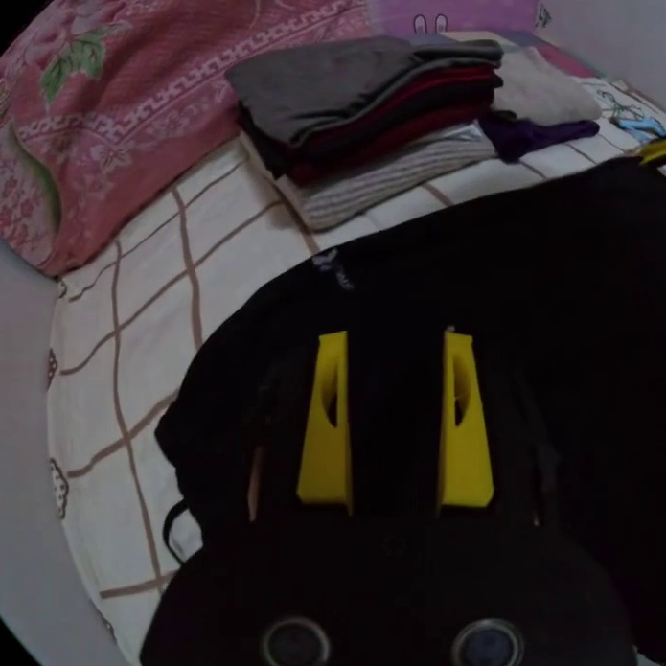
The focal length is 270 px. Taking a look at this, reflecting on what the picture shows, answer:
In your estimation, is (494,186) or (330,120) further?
(494,186)

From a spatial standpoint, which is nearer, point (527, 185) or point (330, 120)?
point (330, 120)

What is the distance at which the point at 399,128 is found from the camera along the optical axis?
9.96 inches

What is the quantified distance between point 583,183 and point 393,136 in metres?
0.320

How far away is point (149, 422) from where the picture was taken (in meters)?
0.315

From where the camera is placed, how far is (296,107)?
0.778 feet

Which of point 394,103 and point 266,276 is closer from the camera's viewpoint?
point 394,103

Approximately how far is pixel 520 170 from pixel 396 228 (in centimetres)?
27.5

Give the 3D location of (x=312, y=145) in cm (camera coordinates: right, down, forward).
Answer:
(-2.8, -19.2, 24.0)

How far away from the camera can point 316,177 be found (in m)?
0.277

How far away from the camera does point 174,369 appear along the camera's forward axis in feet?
1.085

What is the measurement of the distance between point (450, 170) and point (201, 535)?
571 millimetres

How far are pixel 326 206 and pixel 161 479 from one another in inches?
15.73

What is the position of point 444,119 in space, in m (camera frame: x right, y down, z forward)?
(0.128, -0.276, 0.259)

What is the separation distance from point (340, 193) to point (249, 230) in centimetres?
16.8

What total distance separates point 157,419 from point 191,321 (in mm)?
139

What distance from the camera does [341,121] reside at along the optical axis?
9.11 inches

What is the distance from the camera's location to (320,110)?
224mm

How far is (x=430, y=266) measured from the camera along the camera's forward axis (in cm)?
25.4

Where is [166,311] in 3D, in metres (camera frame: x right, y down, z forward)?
(-0.264, -0.033, 0.386)

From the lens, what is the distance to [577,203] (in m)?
0.248
